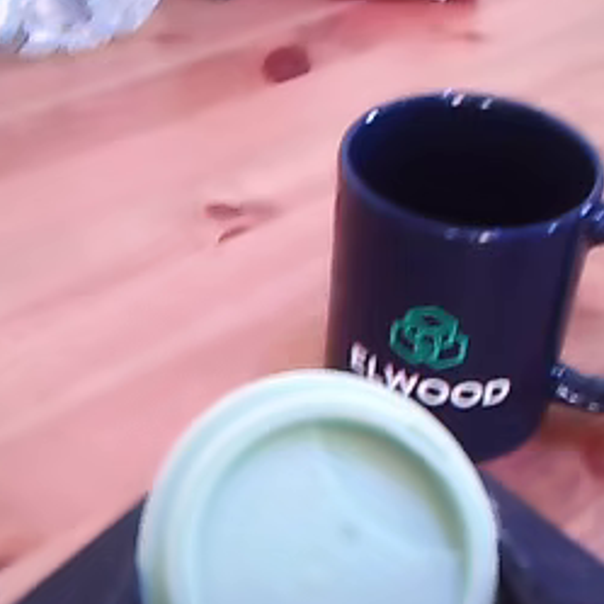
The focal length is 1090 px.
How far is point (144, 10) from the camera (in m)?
0.610
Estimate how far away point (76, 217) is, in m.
0.472
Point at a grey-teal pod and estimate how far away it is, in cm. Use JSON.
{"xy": [318, 576], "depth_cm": 9.9}
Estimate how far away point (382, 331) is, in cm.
34.4
